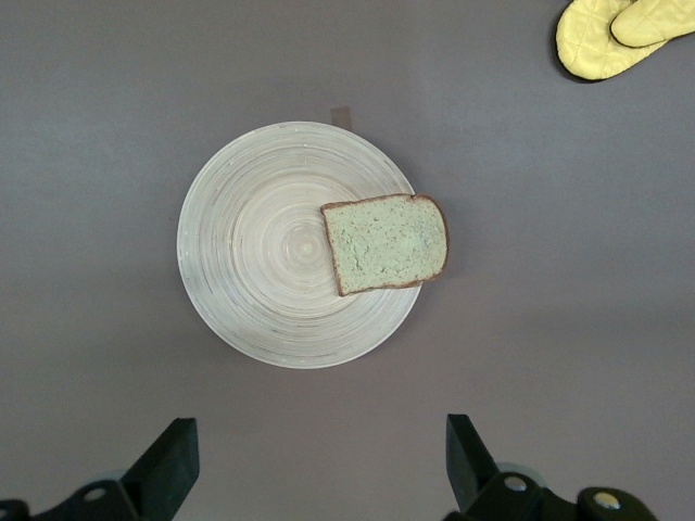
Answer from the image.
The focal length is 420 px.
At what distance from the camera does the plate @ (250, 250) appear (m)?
The depth is 0.536 m.
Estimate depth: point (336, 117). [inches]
It's roughly 20.4 in from the lens.
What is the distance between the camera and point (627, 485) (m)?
It's 0.592 m away.
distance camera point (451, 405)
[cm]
Its depth is about 57.7 cm.
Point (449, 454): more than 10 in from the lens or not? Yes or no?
no
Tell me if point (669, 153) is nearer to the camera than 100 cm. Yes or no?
yes
